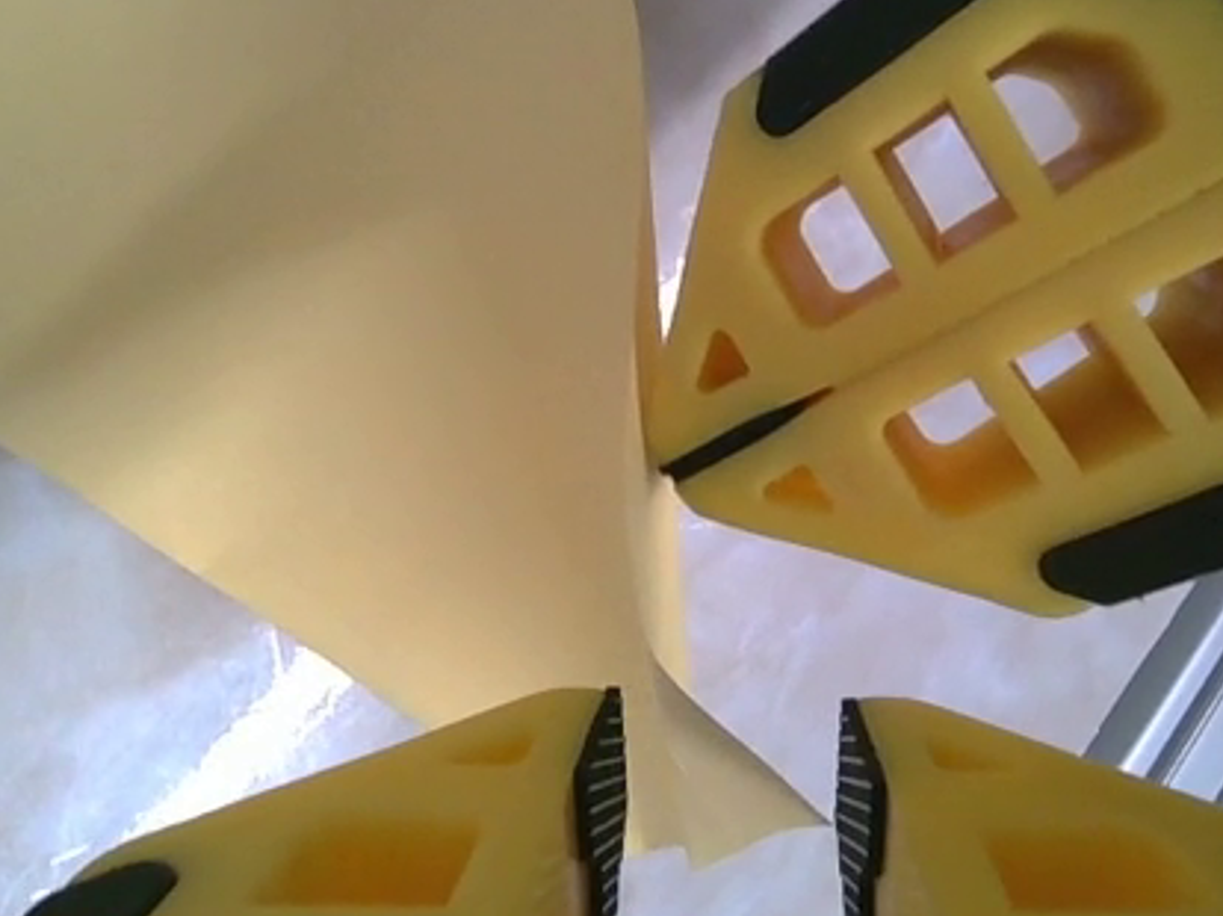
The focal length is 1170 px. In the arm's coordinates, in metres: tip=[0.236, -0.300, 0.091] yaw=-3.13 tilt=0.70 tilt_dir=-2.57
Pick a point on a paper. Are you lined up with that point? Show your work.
Paper: at (217, 140)
Spot straight below the gripper: (401, 529)
Gap right in the picture ≈ -0.021 m
Gap up in the picture ≈ 0.052 m
Picture right, in the arm's axes = (cos(yaw), sin(yaw)) = (cos(-3.13), sin(-3.13)) = (-1.000, -0.012)
Picture up, in the arm's axes = (-sin(yaw), cos(yaw)) = (0.012, -1.000)
Move = gap right · picture right + gap up · picture up = -0.021 · (-1.000, -0.012) + 0.052 · (0.012, -1.000) = (0.022, -0.052) m
Target = tip + move = (0.236, -0.300) + (0.022, -0.052) = (0.258, -0.352) m
Distance to move = √(0.022² + (-0.052)²) = 0.056 m
Lined up (within 0.02 m)? 0.056 ≥ 0.02, so no
